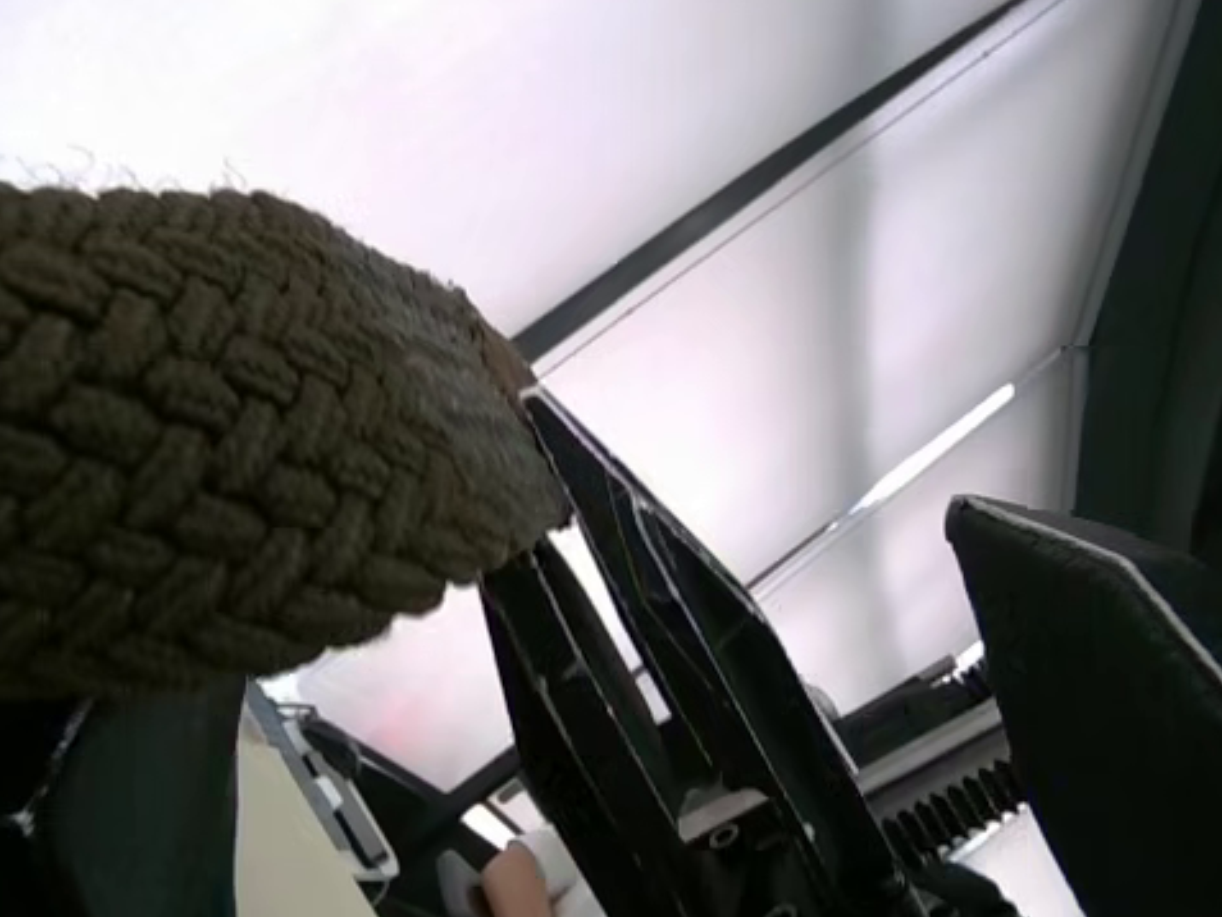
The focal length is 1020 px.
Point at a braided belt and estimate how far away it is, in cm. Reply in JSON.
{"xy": [52, 444], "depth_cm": 6.1}
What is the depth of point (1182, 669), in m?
0.07
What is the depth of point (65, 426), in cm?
6.1
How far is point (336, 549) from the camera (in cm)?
6.6
